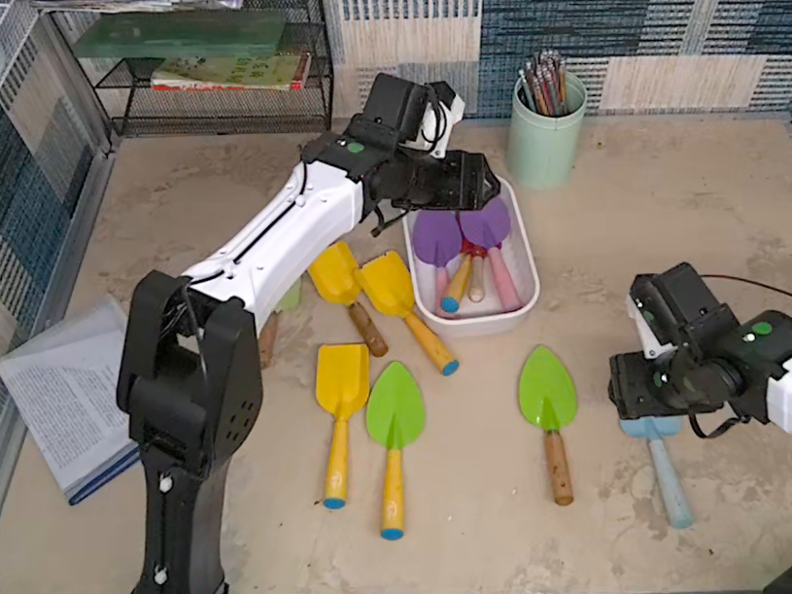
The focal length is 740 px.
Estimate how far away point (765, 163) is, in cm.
117.1
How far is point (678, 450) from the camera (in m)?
0.89
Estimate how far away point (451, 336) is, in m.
0.97
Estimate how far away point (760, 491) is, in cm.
85.9
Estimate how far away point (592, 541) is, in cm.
82.5
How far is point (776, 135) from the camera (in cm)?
123.2
